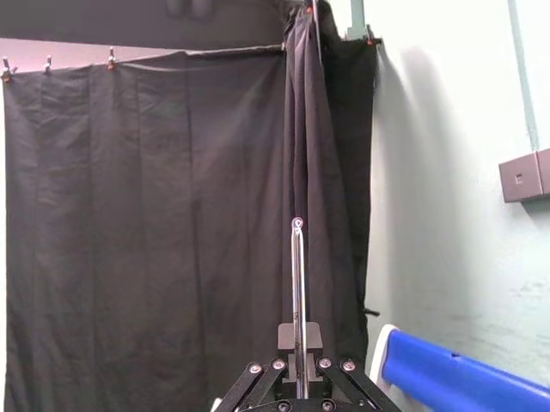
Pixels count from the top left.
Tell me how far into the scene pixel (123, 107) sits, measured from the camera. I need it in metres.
1.264 m.
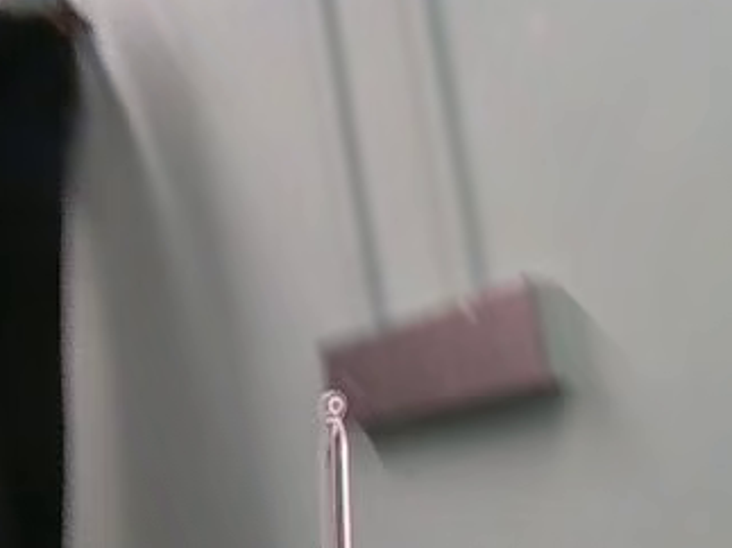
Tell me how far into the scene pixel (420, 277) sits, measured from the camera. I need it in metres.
0.871 m.
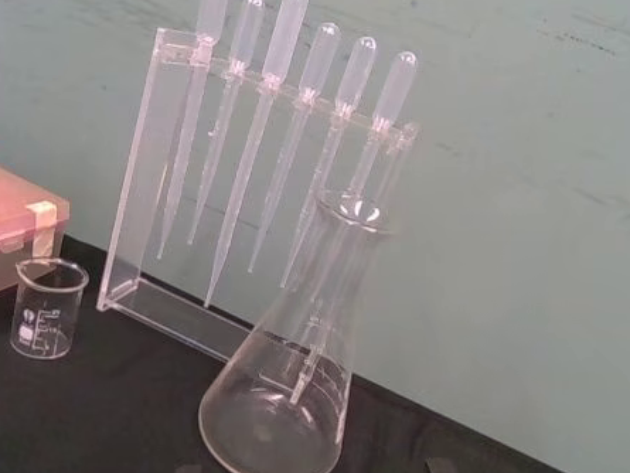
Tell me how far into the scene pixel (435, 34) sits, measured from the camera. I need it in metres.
0.591 m.
